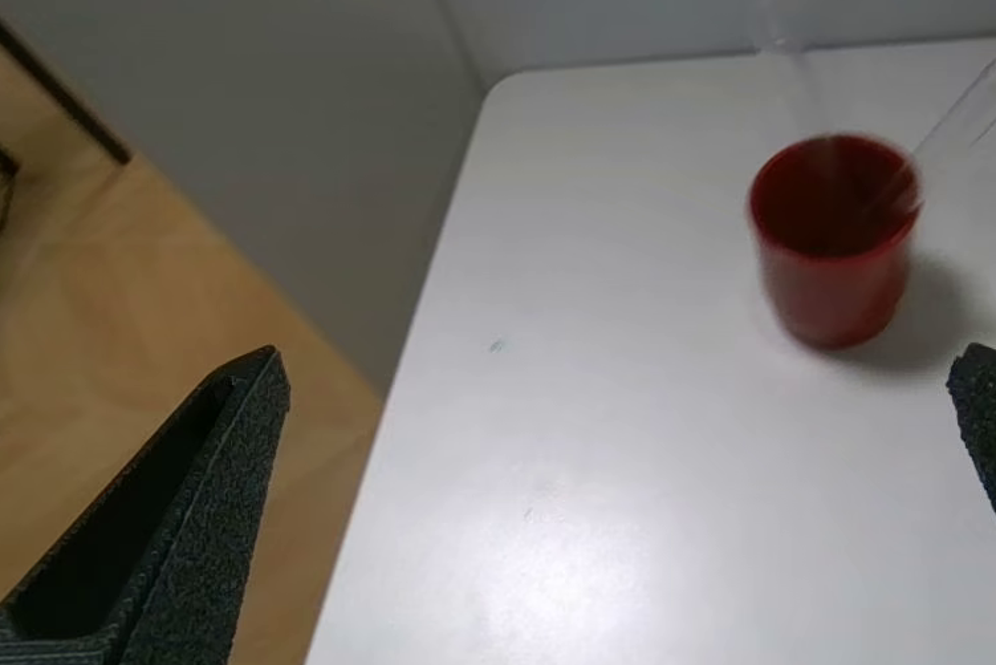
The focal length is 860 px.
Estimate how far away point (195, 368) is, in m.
1.797
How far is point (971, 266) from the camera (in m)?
0.482
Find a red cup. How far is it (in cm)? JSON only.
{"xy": [833, 195], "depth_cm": 45.8}
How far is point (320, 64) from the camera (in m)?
0.703
